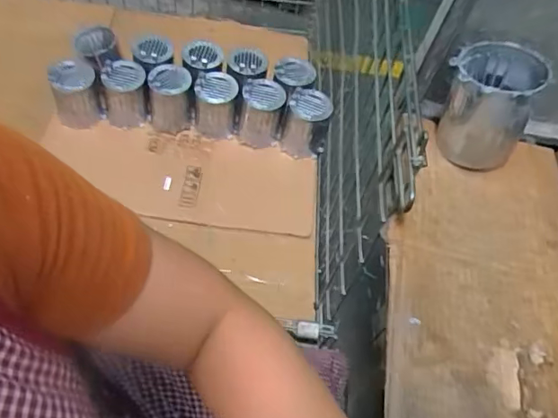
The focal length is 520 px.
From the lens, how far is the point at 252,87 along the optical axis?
1.04 meters

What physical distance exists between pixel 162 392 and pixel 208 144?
25.61 inches

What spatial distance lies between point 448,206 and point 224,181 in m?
0.56

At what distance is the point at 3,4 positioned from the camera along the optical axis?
139.3cm

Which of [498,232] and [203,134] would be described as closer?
[498,232]

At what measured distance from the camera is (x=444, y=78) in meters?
0.67

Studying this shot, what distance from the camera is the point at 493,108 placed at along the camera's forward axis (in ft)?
1.81

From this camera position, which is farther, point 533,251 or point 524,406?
point 533,251

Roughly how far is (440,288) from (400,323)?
0.205 ft

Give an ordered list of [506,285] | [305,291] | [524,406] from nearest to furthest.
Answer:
[524,406]
[506,285]
[305,291]

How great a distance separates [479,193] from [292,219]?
0.45m

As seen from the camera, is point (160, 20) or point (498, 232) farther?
point (160, 20)

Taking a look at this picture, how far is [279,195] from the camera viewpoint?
41.48 inches

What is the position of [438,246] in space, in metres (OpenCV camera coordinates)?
(0.167, 0.040, 0.560)

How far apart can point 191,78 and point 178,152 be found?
0.508ft

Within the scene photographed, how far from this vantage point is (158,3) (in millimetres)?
1933

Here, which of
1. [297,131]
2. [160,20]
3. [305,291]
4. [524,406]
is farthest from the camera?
[160,20]

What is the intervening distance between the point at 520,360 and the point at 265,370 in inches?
11.23

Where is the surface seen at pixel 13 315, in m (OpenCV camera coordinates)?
(-0.133, 0.053, 0.248)

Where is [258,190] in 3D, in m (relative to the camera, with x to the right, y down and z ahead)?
(-0.044, -0.038, 1.058)

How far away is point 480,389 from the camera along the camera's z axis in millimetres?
482

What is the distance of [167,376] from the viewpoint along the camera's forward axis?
0.55 metres

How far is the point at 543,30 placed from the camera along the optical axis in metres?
0.60
